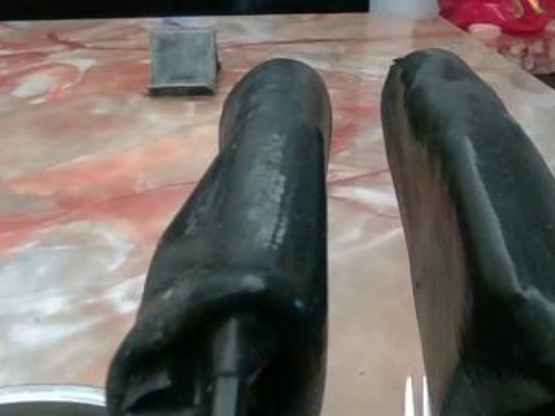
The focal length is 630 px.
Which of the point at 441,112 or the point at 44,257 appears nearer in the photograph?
the point at 441,112

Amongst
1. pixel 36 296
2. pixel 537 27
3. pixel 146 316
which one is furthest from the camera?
pixel 537 27

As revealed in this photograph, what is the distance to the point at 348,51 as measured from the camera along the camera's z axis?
0.683 m

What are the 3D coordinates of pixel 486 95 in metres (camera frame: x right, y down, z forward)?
(0.028, -0.015, 0.083)

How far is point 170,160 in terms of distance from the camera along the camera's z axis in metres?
0.436

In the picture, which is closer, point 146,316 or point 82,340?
point 146,316

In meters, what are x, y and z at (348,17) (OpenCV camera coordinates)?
(0.095, -0.258, 0.828)

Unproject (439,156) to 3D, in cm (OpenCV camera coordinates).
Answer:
(1.9, -0.6, 7.2)

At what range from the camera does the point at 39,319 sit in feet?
0.968

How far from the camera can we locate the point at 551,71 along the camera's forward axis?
106.5 cm

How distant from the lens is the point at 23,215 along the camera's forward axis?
1.236 ft

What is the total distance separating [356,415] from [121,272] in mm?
144

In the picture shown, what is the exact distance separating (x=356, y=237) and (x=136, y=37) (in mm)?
485

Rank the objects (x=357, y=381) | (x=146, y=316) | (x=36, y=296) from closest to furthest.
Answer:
(x=146, y=316) → (x=357, y=381) → (x=36, y=296)

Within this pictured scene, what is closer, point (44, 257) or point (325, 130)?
point (325, 130)

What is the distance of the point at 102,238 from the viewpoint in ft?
1.156

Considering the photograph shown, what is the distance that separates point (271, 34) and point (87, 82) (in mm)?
253

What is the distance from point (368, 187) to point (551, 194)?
1.068ft

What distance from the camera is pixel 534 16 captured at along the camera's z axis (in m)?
1.046

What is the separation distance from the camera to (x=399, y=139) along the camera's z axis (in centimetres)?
9.1

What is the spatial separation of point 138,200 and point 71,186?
0.050 m

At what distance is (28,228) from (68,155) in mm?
97

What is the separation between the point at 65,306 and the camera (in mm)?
302
